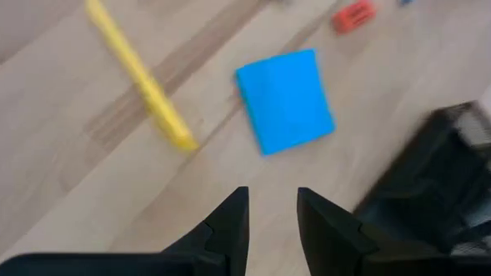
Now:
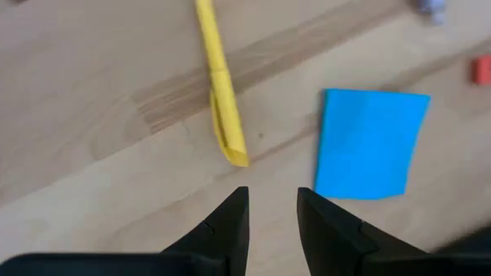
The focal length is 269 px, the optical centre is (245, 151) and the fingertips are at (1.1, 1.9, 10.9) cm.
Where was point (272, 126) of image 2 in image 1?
[207, 111]
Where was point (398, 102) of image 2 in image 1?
[293, 61]
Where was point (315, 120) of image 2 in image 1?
[239, 97]
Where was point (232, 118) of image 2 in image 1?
[172, 117]
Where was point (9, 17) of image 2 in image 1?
out of view
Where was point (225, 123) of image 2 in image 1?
[169, 123]
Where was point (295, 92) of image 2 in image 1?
[214, 81]
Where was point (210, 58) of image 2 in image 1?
[138, 75]
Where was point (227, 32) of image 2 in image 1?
[145, 53]
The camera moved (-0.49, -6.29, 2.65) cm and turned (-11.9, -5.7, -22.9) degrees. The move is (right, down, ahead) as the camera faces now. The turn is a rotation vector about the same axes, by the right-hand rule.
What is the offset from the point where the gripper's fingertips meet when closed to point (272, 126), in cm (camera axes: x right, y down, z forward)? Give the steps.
In image 1: (207, 111)
Lens distortion: small
With the camera's turn undone = (207, 111) rotated by (11.9, 5.7, 22.9) degrees = (263, 46)
Disparity in y = 46 - 126 = -80 px
Pixels from centre = 46 - 151 = -105 px
Depth = (focal length · move down - pixels from centre · move ahead) / disparity = (269 · (-6.29) - (-105) · 2.65) / (-80) = (-1692.01 - (-278.25)) / (-80) = -1413.76 / (-80) = 17.7 cm
Right of the camera = (x - centre x) · depth / focal length = (272 - 245) · 17.7 / 269 = 1.8 cm
Down from the camera = (y - centre y) · depth / focal length = (126 - 151) · 17.7 / 269 = -1.6 cm
Offset = (right, down, depth) - fingertips = (1.8, -1.6, 17.7) - (1.1, 1.9, 10.9) = (0.7, -3.5, 6.8) cm
Between the fingers? no
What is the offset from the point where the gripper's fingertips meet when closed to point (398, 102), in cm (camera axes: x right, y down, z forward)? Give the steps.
In image 1: (293, 61)
Lens distortion: small
With the camera's turn undone = (293, 61) rotated by (11.9, 5.7, 22.9) degrees = (374, 27)
Disparity in y = 27 - 102 = -75 px
Pixels from centre = 27 - 151 = -124 px
Depth = (focal length · move down - pixels from centre · move ahead) / disparity = (269 · (-6.29) - (-124) · 2.65) / (-75) = (-1692.01 - (-328.6)) / (-75) = -1363.41 / (-75) = 18.2 cm
Right of the camera = (x - centre x) · depth / focal length = (398 - 245) · 18.2 / 269 = 10.4 cm
Down from the camera = (y - centre y) · depth / focal length = (102 - 151) · 18.2 / 269 = -3.3 cm
Offset = (right, down, depth) - fingertips = (10.4, -3.3, 18.2) - (1.1, 1.9, 10.9) = (9.3, -5.2, 7.3) cm
Between the fingers? no
